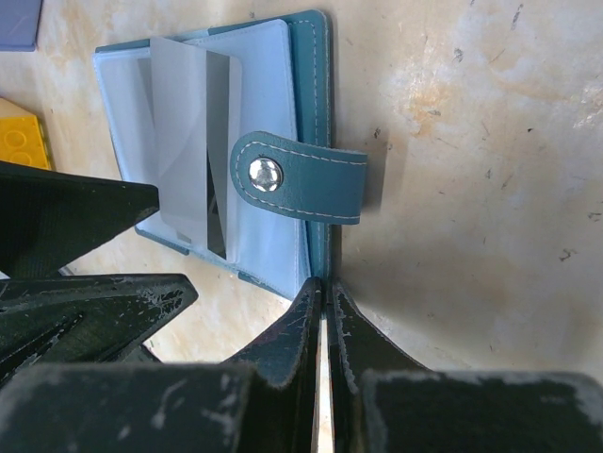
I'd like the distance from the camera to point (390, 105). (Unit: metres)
It's roughly 0.115 m from the lens.
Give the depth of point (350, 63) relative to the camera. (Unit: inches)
4.8 in or so.
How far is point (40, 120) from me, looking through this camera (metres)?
Its depth is about 0.330 m.
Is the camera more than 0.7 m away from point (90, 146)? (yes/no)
No.
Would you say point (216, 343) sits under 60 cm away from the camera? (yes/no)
Yes.
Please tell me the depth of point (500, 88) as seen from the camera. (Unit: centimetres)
Around 9.3 cm.
